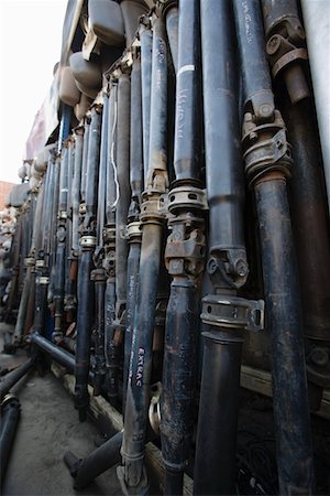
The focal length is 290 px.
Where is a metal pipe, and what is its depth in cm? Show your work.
Position in the image: (147, 276)
Edge pixels: (131, 487), (161, 18)
Span in the image = sqrt((161 - 131)^2 + (487 - 18)^2) = 470 px
Physical span ≈ 148.2 cm
Distance from the camera = focal length * physical span / span in the image = 290 * 148.2 / 470 = 91.4 cm
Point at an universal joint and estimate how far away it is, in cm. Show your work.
Position in the image: (265, 148)
Edge pixels: (253, 114), (267, 174)
Span in the image = sqrt((267 - 253)^2 + (174 - 114)^2) = 62 px
Physical span ≈ 14.9 cm
Distance from the camera = focal length * physical span / span in the image = 290 * 14.9 / 62 = 69.7 cm
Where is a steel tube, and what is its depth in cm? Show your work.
Position in the image: (284, 338)
Edge pixels: (273, 180), (297, 491)
Span in the image = sqrt((297 - 273)^2 + (491 - 180)^2) = 312 px
Physical span ≈ 64.5 cm
Distance from the camera = focal length * physical span / span in the image = 290 * 64.5 / 312 = 60.0 cm
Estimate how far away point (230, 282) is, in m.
0.685
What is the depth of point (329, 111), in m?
0.663
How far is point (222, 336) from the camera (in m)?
0.648
